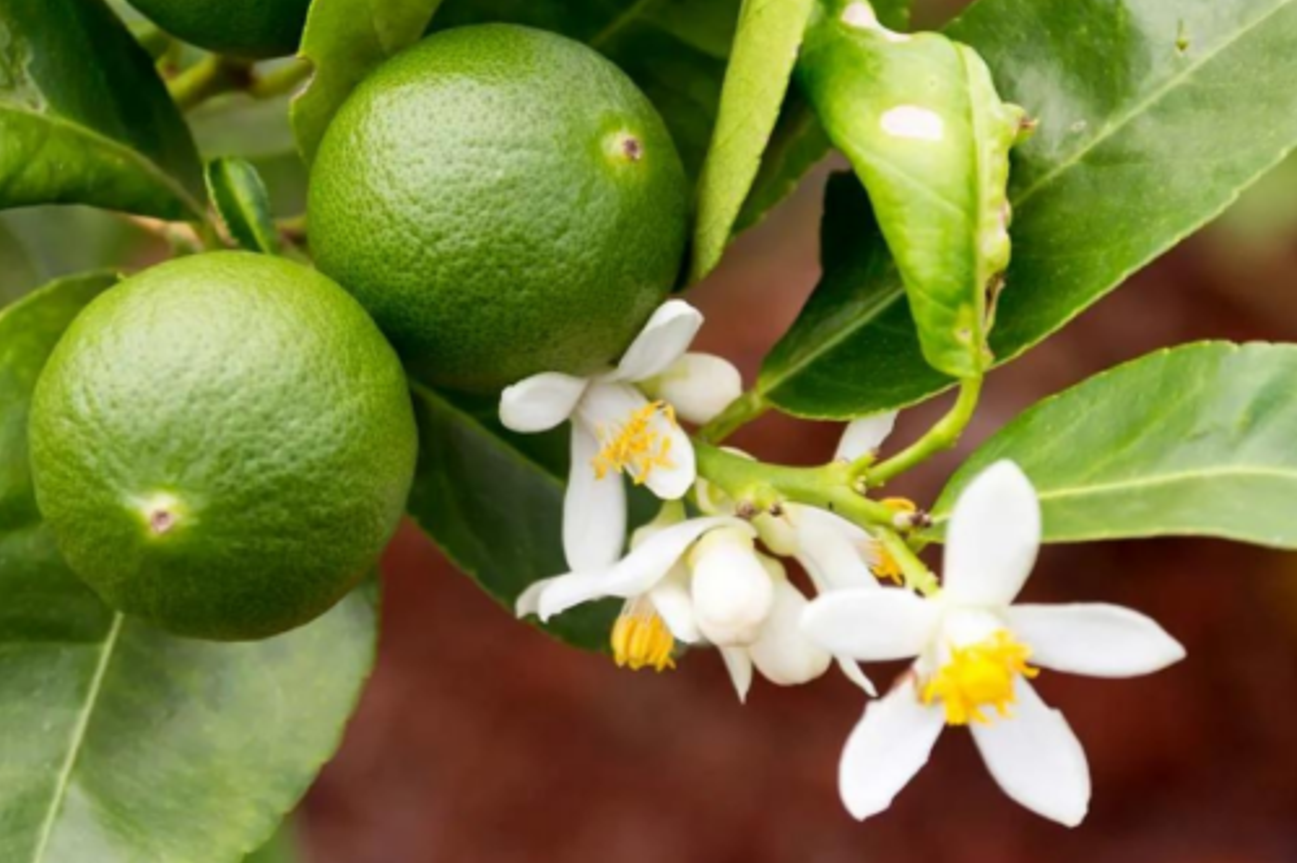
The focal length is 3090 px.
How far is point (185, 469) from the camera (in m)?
0.321
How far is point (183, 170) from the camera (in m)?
0.376
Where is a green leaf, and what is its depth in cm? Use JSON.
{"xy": [1178, 71], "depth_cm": 35.7}
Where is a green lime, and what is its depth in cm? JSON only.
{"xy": [222, 445], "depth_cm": 32.2}
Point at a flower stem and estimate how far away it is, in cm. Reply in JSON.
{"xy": [788, 487], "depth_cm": 34.3}
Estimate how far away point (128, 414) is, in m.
0.323
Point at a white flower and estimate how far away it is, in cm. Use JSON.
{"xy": [981, 661], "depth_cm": 32.5}
